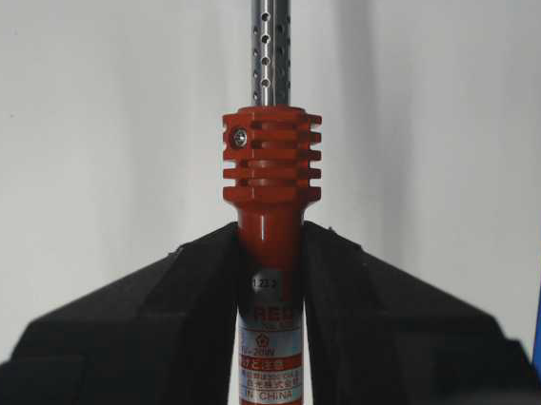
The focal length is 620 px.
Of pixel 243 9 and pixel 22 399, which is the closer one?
pixel 22 399

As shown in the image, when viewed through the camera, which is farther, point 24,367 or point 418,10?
point 418,10

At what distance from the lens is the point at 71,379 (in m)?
0.069

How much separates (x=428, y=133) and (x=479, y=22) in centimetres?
4.3

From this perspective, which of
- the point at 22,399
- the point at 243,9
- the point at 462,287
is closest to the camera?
the point at 22,399

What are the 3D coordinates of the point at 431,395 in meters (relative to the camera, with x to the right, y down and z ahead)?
(0.018, 0.022, 0.068)

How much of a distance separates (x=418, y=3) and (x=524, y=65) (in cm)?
4.9

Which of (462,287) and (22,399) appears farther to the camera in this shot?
(462,287)

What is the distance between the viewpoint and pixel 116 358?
73mm

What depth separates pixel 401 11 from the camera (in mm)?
216

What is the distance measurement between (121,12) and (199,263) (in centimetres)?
11.9

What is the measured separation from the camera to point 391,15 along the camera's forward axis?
21.5 cm

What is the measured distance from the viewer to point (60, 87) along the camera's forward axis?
0.663 ft

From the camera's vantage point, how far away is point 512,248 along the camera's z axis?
25.2 cm

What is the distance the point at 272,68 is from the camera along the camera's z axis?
153mm

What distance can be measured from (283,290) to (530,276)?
0.497 ft

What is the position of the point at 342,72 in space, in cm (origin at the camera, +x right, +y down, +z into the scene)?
(2.5, -4.5, 21.8)

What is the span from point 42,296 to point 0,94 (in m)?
0.071

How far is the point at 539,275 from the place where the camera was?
0.258 meters

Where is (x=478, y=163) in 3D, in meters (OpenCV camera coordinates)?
(0.080, -0.015, 0.238)

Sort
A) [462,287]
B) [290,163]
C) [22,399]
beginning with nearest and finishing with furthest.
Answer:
[22,399] < [290,163] < [462,287]

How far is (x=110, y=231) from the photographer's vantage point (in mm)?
219

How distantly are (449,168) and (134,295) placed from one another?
0.562 feet
